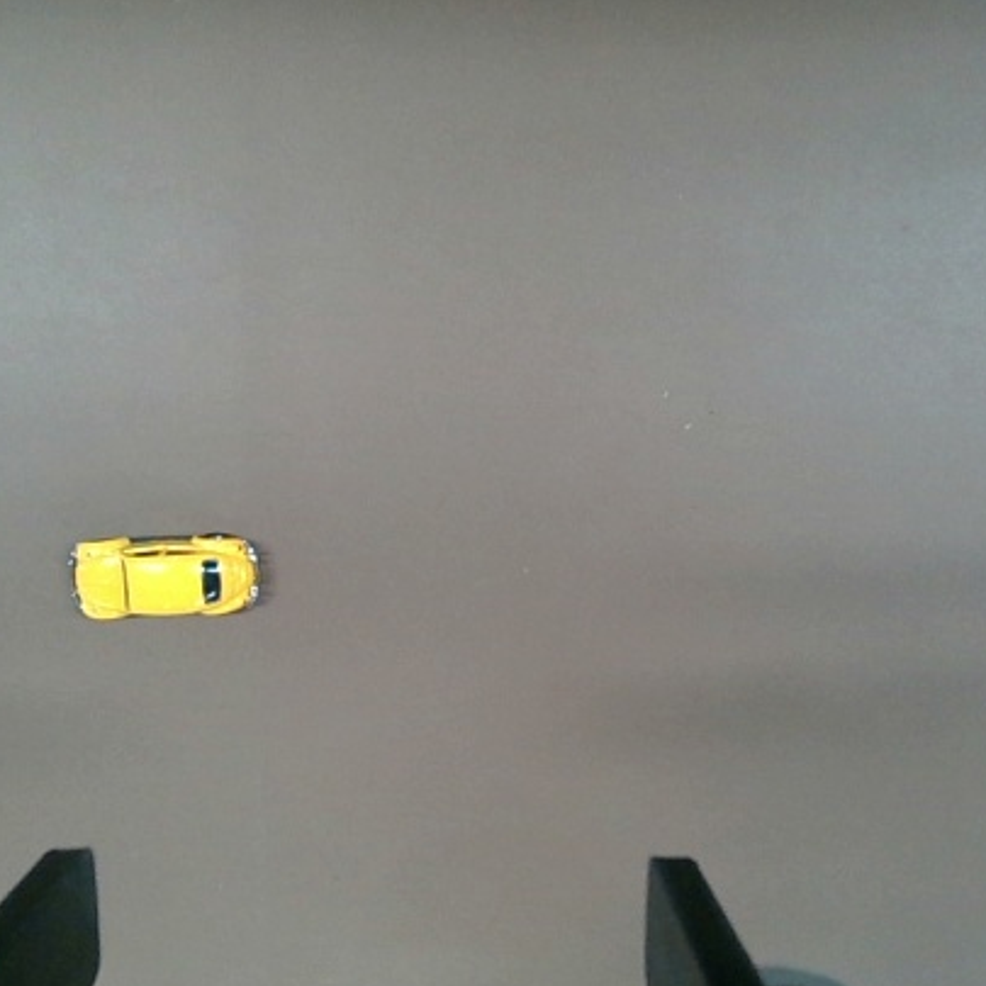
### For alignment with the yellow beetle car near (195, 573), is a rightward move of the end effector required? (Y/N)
N

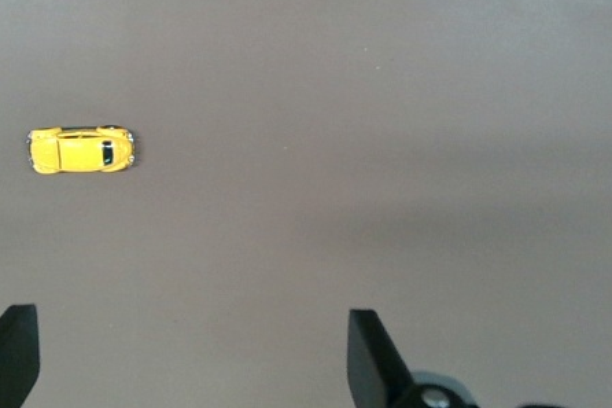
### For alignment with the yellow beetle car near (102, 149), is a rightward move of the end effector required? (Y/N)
N

